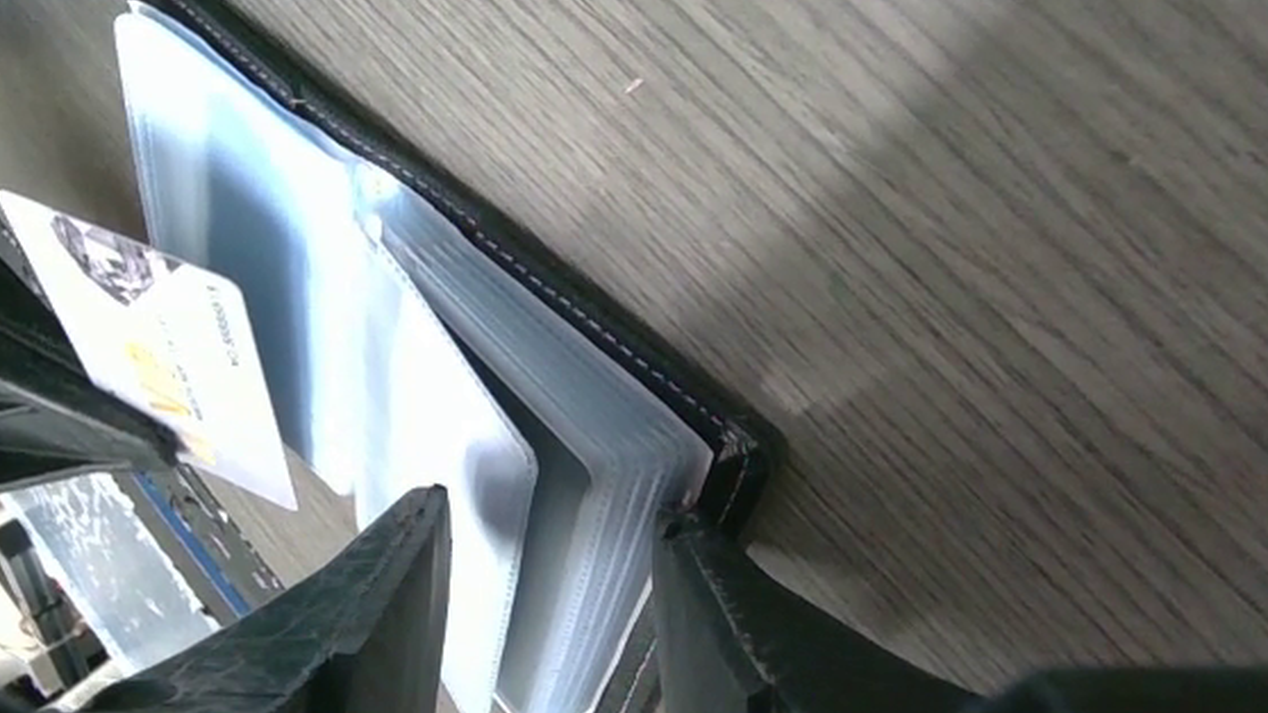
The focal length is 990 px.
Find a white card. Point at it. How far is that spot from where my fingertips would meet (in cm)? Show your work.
Where the fingertips would meet: pixel (547, 515), depth ≈ 14.9 cm
White card: pixel (155, 316), depth ≈ 19.8 cm
Forward = object depth - fingertip depth = 19.8 - 14.9 = 4.9 cm
Right of the fingertips ≈ -8.0 cm
Down from the fingertips ≈ -3.4 cm
Distance = √(forward² + right² + down²) = √(4.9² + (-8.0)² + (-3.4)²) = 10.0 cm
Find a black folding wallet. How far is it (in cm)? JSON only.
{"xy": [744, 441], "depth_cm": 13.1}
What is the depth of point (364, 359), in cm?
17.0
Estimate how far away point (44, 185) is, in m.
0.31
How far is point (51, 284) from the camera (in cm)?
20.5
